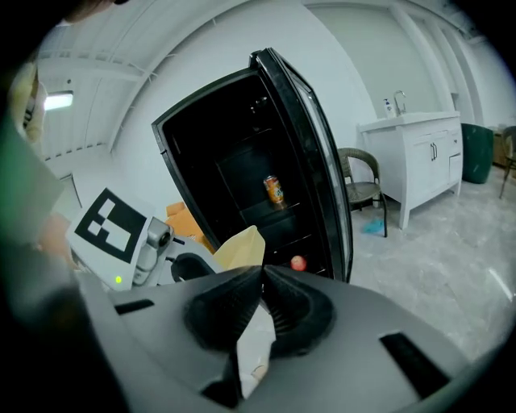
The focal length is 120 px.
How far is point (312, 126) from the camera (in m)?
0.232
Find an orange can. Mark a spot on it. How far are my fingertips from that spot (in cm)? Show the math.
Where the fingertips would meet: pixel (253, 263), depth ≈ 10.7 cm
Orange can: pixel (271, 182), depth ≈ 49.2 cm
Ahead = object depth - fingertip depth = 49.2 - 10.7 = 38.5 cm
Right of the fingertips ≈ 5.1 cm
Down from the fingertips ≈ -14.8 cm
Total distance = √(ahead² + right² + down²) = √(38.5² + 5.1² + (-14.8)²) = 41.6 cm
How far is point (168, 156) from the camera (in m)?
0.290
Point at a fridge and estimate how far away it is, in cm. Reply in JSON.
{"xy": [240, 138], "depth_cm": 53.6}
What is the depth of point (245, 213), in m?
0.677
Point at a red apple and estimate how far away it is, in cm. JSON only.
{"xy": [298, 263], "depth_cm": 52.1}
